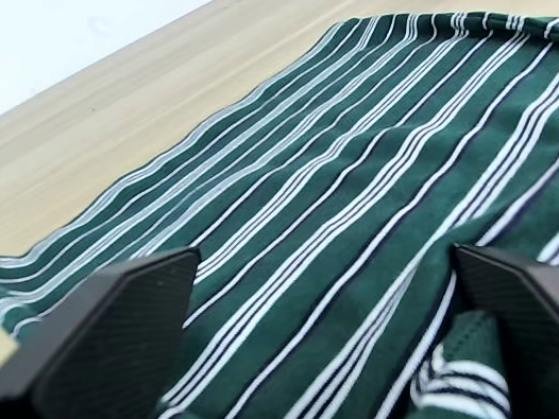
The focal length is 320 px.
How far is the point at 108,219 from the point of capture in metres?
0.215

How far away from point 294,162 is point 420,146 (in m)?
0.060

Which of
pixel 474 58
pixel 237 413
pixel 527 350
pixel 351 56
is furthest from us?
pixel 351 56

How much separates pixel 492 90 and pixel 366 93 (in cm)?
7.4

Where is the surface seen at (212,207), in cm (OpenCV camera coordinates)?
(-3.2, -0.1, 15.6)

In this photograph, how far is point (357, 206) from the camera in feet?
0.401

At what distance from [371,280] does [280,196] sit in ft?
0.214

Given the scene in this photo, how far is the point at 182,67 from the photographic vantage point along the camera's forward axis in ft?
1.307

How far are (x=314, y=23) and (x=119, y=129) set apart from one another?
22.3 centimetres

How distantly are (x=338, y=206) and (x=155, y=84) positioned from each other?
33.7 cm

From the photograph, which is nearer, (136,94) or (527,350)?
(527,350)

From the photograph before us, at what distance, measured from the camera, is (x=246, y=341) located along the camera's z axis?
9.0cm

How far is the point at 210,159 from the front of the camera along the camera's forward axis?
226mm

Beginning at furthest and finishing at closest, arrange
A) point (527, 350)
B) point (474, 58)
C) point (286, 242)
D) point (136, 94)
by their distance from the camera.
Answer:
point (136, 94)
point (474, 58)
point (286, 242)
point (527, 350)

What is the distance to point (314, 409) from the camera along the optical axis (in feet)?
0.237

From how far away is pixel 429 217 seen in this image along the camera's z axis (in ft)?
0.348

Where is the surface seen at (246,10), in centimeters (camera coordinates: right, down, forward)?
(-4.6, -28.2, 49.1)

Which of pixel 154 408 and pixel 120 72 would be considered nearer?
pixel 154 408

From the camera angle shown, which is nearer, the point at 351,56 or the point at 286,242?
the point at 286,242

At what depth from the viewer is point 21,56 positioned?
47.8 centimetres

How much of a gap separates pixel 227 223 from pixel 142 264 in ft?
0.231

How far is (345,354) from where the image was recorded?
8.0cm

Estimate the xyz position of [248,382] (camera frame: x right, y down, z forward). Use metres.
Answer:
(-0.008, 0.046, 0.082)
